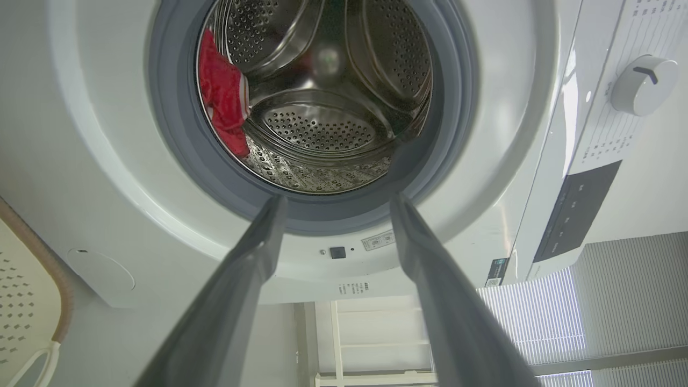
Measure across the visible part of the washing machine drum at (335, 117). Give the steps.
Physical span ≈ 34.1 cm
Endpoints: (157, 117), (470, 117)
Apparent span = 470 − 157 = 313 px
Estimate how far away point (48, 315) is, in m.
0.306
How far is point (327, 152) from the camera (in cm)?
73.9
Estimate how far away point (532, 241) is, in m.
0.366
